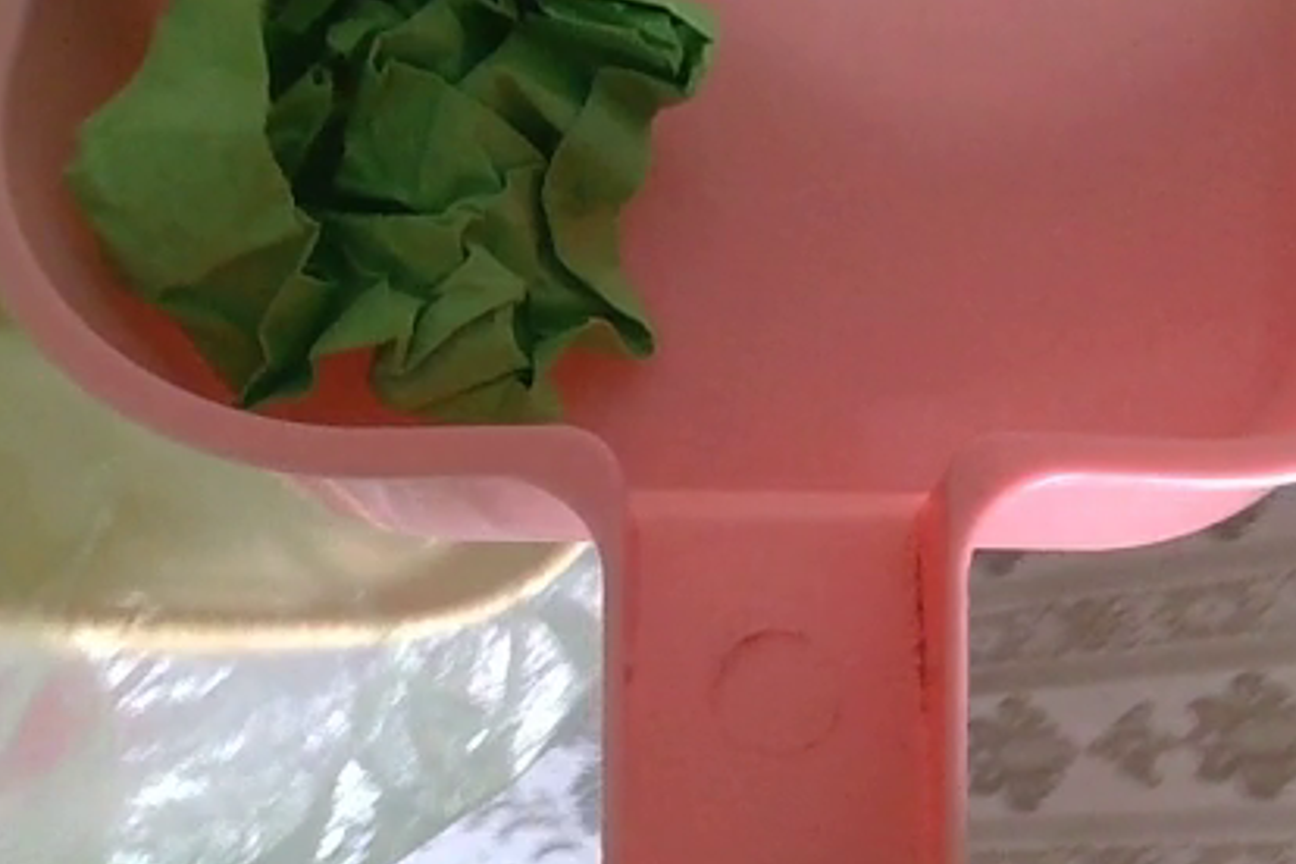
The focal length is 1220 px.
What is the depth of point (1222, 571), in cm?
66.8
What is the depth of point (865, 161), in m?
0.13
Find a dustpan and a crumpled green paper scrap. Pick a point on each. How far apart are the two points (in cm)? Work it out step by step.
Dustpan: pixel (1059, 167), depth ≈ 13.1 cm
Crumpled green paper scrap: pixel (386, 136), depth ≈ 11.6 cm
Gap in the image plane ≈ 6.8 cm
Depth gap = 13.1 − 11.6 = 1.5 cm
Distance = √(gap in the image plane² + depth gap²) = √(6.8² + 1.5²) = 7.0 cm
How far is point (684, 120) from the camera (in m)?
0.13
